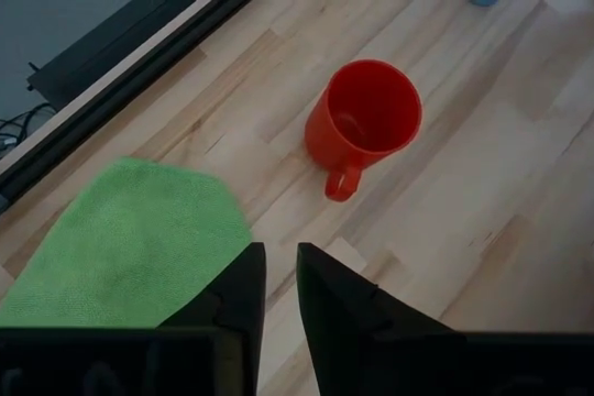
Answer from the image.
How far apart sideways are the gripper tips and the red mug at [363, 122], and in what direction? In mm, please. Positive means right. +104
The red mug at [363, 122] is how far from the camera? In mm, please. 376
